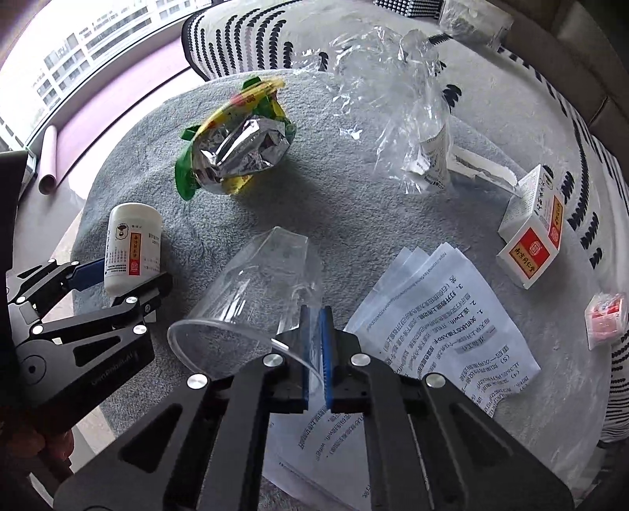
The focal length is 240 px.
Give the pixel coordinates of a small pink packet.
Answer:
(606,318)

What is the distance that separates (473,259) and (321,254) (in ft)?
0.417

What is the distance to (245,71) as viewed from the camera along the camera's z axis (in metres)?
0.503

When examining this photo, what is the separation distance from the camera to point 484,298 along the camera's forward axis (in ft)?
0.416

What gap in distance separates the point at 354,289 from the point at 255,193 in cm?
10.7

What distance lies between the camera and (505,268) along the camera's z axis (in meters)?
0.160

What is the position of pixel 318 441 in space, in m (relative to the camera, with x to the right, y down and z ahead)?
(0.003, 0.127, 0.127)

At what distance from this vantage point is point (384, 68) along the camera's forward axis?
126 mm

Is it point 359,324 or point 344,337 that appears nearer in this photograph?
point 344,337

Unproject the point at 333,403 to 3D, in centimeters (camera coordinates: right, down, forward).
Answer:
(0.6, 4.9, 6.7)

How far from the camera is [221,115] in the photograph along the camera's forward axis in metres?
0.137

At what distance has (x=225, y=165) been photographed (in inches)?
5.45

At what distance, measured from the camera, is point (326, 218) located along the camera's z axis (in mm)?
179

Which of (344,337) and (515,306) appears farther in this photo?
(515,306)

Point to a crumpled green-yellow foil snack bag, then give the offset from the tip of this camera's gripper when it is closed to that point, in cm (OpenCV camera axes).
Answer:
(236, 153), offset (-5.0, -9.8, 0.8)

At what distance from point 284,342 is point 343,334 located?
0.025m

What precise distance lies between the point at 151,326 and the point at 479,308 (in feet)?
0.762

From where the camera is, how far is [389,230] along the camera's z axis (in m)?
0.177

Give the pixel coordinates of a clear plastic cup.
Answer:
[256,287]
